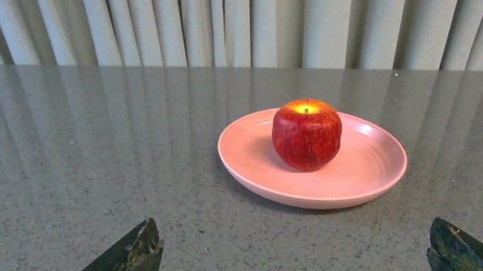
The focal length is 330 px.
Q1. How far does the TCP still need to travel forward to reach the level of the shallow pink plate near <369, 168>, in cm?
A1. 21.4

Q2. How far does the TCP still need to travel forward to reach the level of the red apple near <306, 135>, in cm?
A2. 19.5

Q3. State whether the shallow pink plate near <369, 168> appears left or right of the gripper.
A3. right

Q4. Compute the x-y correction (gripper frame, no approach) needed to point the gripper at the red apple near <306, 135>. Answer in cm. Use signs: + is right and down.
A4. (3.5, 6.6)

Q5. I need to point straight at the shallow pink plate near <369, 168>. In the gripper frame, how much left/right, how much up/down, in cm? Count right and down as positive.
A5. (10.9, 11.6)

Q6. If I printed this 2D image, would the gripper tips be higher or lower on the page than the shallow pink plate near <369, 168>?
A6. lower

